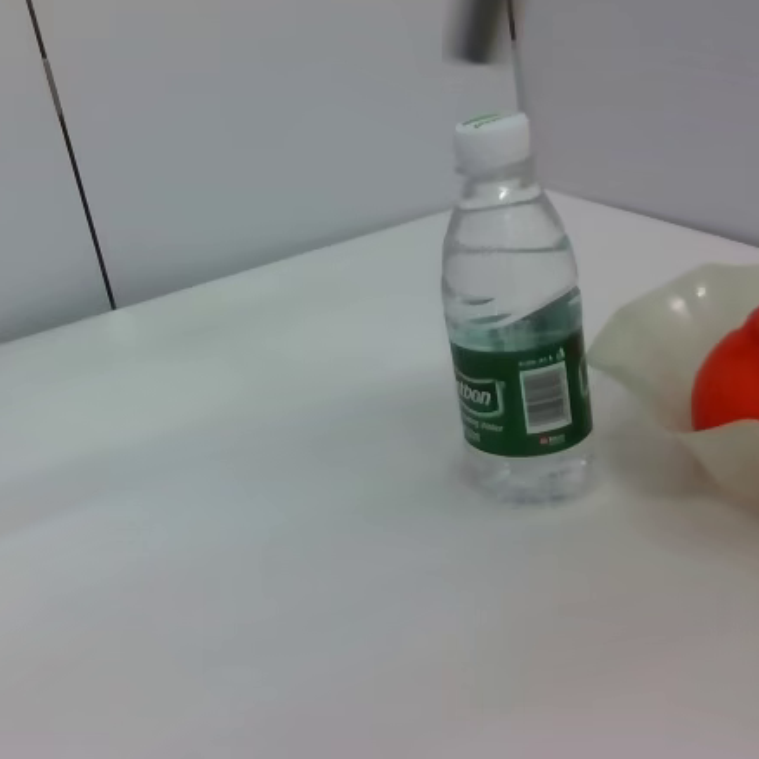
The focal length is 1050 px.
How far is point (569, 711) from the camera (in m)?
0.368
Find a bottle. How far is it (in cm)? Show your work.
Location: (510, 272)
Opposite edges: (487, 117), (539, 501)
Apparent span = √((539 − 487)² + (501 − 117)²) = 388 px
True span ≈ 17.7 cm
Distance = focal length × true span / apparent span = 1050 × 17.7 / 388 = 47.9 cm
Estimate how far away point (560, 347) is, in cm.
46.0
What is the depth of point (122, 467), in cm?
62.1
